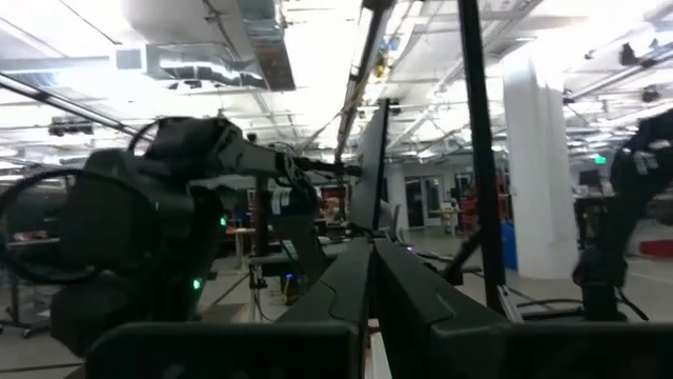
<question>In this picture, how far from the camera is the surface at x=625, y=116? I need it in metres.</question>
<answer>In this image, the depth of the surface at x=625, y=116 is roughly 4.668 m.</answer>
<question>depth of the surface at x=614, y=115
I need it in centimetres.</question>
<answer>In this image, the depth of the surface at x=614, y=115 is roughly 467.6 cm.</answer>
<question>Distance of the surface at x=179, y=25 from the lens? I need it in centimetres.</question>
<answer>The z-distance from the camera to the surface at x=179, y=25 is 311.4 cm.</answer>
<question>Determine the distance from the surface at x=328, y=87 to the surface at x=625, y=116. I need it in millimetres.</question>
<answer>As the crow flies, the surface at x=328, y=87 to the surface at x=625, y=116 is 4122 mm.</answer>
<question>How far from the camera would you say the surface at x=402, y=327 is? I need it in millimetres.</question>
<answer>The depth of the surface at x=402, y=327 is 72 mm.</answer>
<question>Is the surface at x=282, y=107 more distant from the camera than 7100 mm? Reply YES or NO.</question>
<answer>NO</answer>
